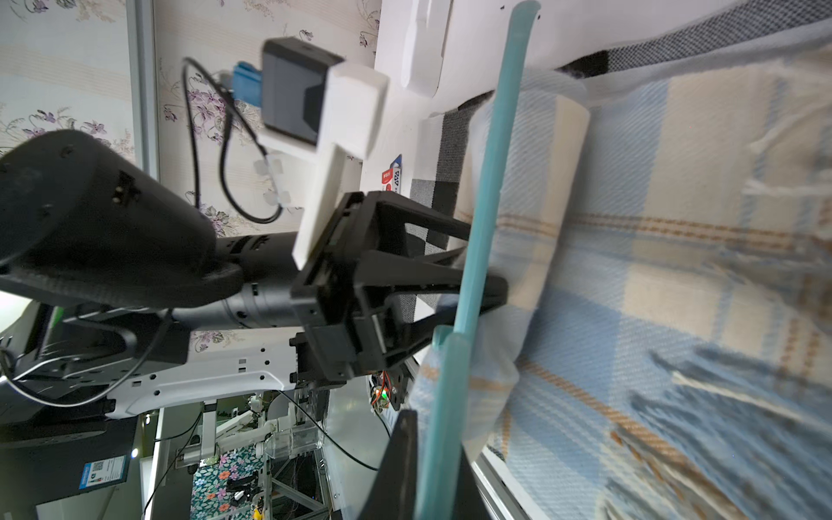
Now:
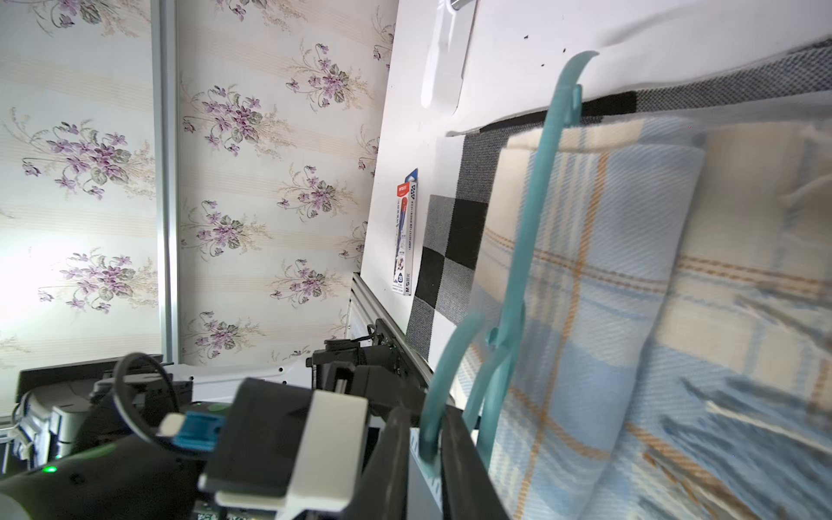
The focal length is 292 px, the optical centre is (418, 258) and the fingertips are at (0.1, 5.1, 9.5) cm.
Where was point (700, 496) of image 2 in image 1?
[666, 475]
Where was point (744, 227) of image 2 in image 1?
[711, 182]
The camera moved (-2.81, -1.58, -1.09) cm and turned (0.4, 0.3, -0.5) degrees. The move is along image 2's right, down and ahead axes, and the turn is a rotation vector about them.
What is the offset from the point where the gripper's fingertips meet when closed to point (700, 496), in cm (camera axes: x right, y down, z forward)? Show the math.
Same point in image 1: (666, 475)
Lens distortion: small
With the camera's turn undone = (666, 475) rotated by (-0.4, -0.3, 0.5) degrees = (663, 479)
Parallax in x = 663 - 700 = -37 px
Pixels from centre = 663 - 418 = 245 px
Depth = (focal length * move right - pixels from centre * move ahead) / parallax = (292 * (-2.81) - 245 * (-1.09)) / (-37) = (-820.52 - (-267.05)) / (-37) = -553.47 / (-37) = 15.0 cm
Right of the camera: about 14.5 cm
Down from the camera: about 11.5 cm
Offset = (right, down, depth) - fingertips = (14.5, 11.5, 15.0) - (0.1, 5.1, 9.5) = (14.4, 6.4, 5.5) cm
If I closed now, would that point be between the fingertips? no
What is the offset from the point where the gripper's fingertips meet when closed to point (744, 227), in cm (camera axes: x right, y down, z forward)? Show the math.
Same point in image 1: (711, 182)
Lens distortion: small
With the camera's turn undone = (711, 182) rotated by (-0.4, -0.3, 0.5) degrees = (708, 187)
Parallax in y = 187 - 227 = -40 px
Pixels from centre = 187 - 258 = -71 px
Depth = (focal length * move down - pixels from centre * move ahead) / parallax = (292 * (-1.58) - (-71) * (-1.09)) / (-40) = (-461.36 - 77.39) / (-40) = -538.75 / (-40) = 13.5 cm
Right of the camera = (x - centre x) * depth / focal length = (744 - 418) * 13.5 / 292 = 15.1 cm
Down from the camera = (y - centre y) * depth / focal length = (227 - 258) * 13.5 / 292 = -1.4 cm
Offset = (right, down, depth) - fingertips = (15.1, -1.4, 13.5) - (0.1, 5.1, 9.5) = (15.0, -6.5, 4.0) cm
If I closed now, would that point be between the fingertips? no
